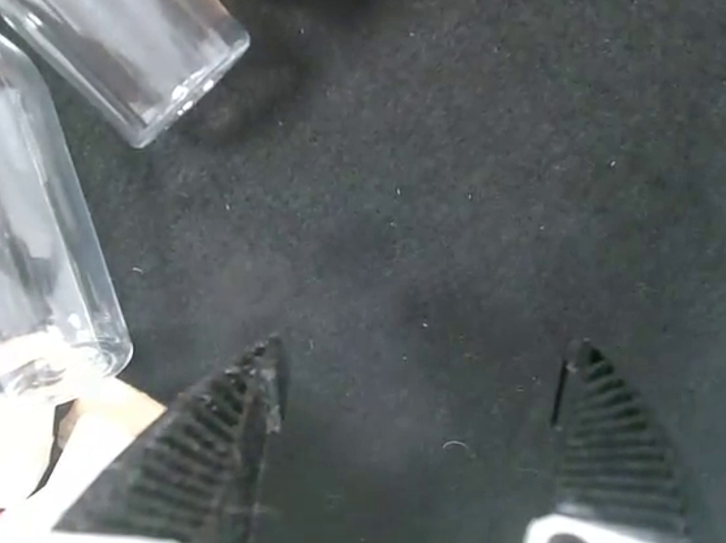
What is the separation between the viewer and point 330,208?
19.0 cm

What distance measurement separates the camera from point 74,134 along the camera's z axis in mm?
169

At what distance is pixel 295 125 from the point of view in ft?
0.59

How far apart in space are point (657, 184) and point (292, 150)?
0.407 ft

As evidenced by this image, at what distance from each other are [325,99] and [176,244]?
6.4 cm

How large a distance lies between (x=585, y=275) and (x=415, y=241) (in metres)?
0.06

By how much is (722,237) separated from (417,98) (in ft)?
0.40

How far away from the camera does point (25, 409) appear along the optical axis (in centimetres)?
18.3

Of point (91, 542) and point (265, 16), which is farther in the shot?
point (265, 16)

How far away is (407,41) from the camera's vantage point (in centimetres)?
17.8

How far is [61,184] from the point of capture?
158 millimetres

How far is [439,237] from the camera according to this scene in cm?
20.0

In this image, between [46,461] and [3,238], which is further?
[46,461]

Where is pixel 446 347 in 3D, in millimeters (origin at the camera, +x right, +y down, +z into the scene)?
(30, 27, 213)

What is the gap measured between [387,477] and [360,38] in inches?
6.18

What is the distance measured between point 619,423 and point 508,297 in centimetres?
11.3

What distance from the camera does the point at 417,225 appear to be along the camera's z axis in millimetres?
197

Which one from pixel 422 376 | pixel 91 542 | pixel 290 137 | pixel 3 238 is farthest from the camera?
pixel 422 376

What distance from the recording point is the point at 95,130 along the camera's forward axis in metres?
0.17

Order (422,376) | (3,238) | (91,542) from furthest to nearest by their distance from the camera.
(422,376) → (3,238) → (91,542)

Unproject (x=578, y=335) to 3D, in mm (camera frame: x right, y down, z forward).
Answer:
(79, 24, 221)

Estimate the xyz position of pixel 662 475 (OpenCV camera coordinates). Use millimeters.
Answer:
(44, 30, 88)

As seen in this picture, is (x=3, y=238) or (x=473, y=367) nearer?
(x=3, y=238)
